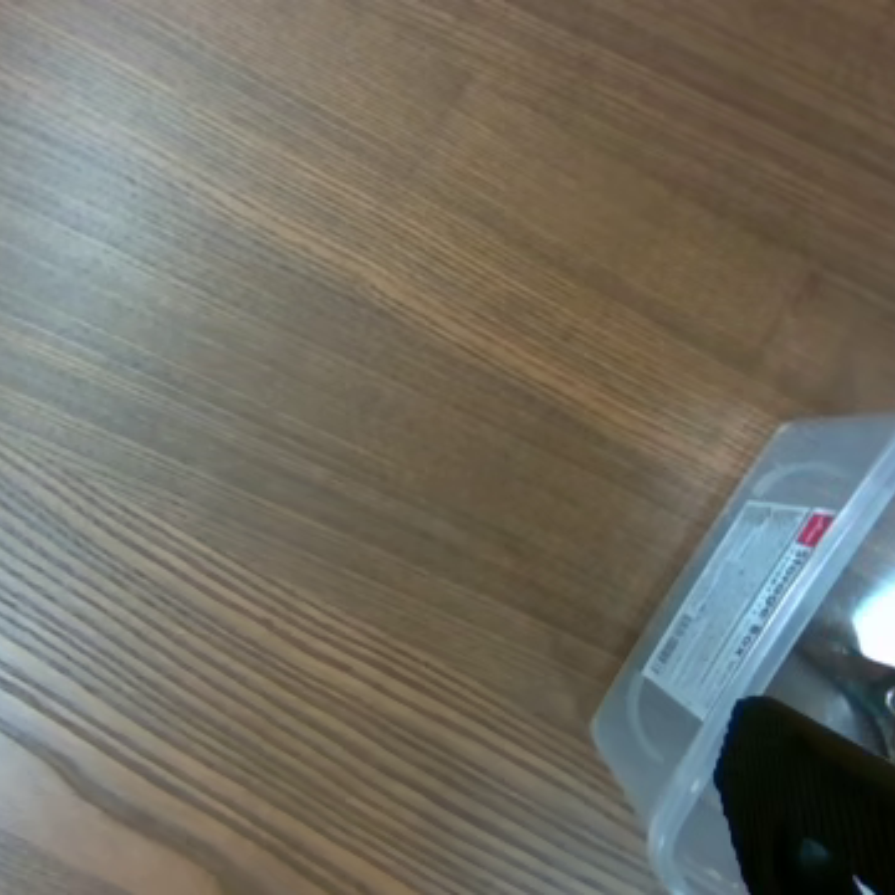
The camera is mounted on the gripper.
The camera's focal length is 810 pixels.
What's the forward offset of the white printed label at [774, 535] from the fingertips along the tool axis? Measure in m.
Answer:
0.171
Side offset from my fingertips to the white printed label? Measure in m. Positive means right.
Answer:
0.151
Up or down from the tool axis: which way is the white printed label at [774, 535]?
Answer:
down
